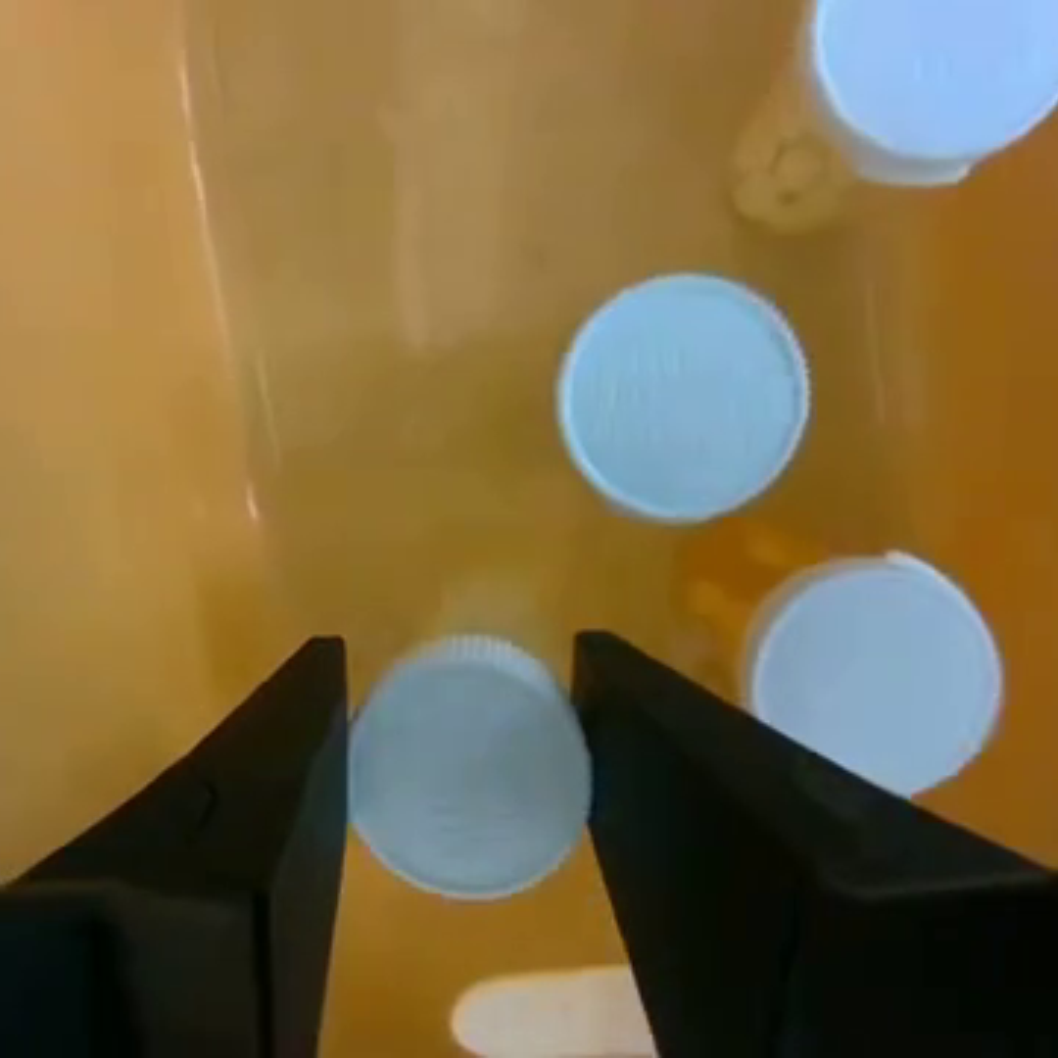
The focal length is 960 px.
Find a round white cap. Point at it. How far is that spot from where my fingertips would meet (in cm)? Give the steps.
Where the fingertips would meet: pixel (483, 684), depth: about 10.9 cm
Round white cap: pixel (874, 659), depth: about 10.2 cm
Forward = object depth - fingertip depth = 10.2 - 10.9 = -0.7 cm
Right of the fingertips: about 4.1 cm
Down from the fingertips: about -0.4 cm
Straight-line distance = sqrt(forward^2 + right^2 + down^2) = sqrt((-0.7)^2 + 4.1^2 + (-0.4)^2) = 4.2 cm
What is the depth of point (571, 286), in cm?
16.1
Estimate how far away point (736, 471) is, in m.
0.102
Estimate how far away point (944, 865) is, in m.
0.061
